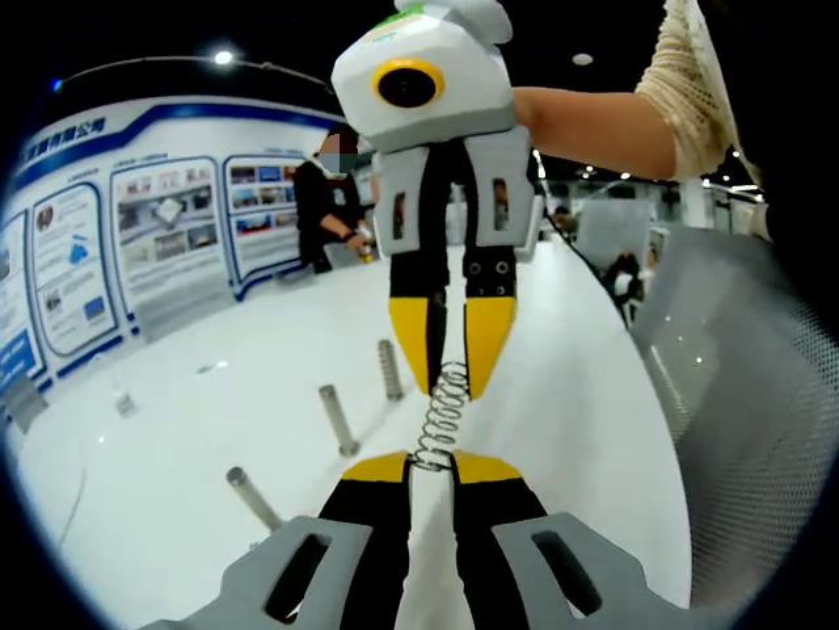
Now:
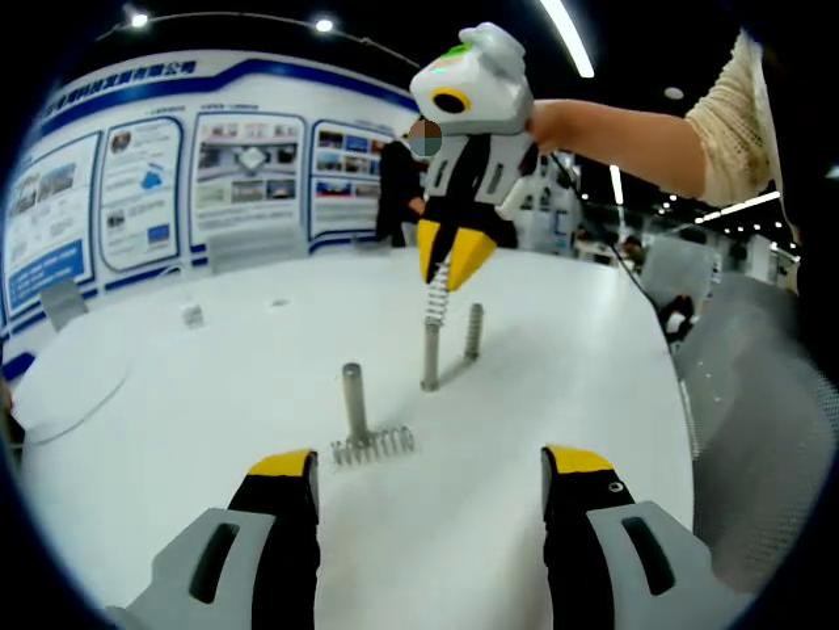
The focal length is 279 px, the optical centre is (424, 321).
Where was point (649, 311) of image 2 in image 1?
[596, 283]
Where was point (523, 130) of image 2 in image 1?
moved
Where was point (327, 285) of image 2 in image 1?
[250, 335]
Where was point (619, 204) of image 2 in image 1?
[542, 177]
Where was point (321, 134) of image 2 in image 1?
[233, 171]
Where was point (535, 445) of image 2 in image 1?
hidden
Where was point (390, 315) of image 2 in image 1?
[309, 361]
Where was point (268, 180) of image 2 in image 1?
[188, 229]
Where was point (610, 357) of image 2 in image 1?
[560, 353]
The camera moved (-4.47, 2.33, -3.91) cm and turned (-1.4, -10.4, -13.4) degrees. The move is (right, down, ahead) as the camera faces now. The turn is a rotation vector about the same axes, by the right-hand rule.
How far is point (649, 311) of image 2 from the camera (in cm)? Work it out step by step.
Match in image 1: (596, 283)
Lens distortion: too large to triangulate
Depth by eye ≈ 49.5 cm
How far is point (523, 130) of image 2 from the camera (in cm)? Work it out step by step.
Match in image 1: it moved, so can't triangulate
Depth by eye ≈ 15.6 cm
